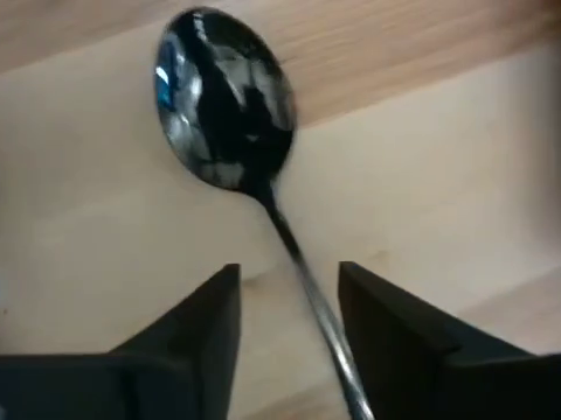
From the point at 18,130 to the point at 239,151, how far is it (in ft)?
0.241

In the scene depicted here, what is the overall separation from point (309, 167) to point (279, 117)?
3.4 centimetres

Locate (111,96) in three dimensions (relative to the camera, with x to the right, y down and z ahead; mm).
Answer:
(-57, -39, 125)

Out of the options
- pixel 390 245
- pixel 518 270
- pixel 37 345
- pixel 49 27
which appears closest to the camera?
pixel 49 27

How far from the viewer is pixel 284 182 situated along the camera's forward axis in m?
0.152

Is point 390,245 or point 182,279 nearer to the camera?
point 182,279

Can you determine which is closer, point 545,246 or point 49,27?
point 49,27

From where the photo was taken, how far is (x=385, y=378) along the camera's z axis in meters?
0.079

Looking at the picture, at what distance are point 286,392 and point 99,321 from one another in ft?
0.309

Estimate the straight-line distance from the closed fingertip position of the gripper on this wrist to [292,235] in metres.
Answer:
0.046

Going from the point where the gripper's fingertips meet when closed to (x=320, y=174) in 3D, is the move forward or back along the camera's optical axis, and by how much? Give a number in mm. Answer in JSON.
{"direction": "forward", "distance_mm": 46}

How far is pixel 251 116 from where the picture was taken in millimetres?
118

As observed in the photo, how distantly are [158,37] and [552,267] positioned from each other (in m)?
0.222

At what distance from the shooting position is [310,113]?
0.484 ft

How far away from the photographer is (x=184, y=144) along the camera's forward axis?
0.120 m

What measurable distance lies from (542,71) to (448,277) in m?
0.100

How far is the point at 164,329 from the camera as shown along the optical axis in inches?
2.56

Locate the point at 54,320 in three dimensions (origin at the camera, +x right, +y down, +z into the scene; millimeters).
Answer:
(-87, 42, 139)

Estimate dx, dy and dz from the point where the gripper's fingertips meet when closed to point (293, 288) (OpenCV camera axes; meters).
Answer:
(0.003, 0.014, 0.057)

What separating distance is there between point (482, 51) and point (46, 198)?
0.179 metres

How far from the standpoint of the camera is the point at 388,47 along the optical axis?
0.488 feet

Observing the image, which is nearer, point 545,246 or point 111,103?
point 111,103

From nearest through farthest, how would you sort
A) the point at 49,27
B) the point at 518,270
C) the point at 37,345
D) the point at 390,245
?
the point at 49,27, the point at 37,345, the point at 390,245, the point at 518,270

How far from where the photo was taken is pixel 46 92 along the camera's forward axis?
0.388 feet

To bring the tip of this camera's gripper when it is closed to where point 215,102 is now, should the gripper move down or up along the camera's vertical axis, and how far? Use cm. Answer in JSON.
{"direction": "up", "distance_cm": 5.3}

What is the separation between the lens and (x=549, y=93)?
175mm

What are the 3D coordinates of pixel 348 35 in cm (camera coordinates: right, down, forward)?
(2.5, -6.5, 14.3)
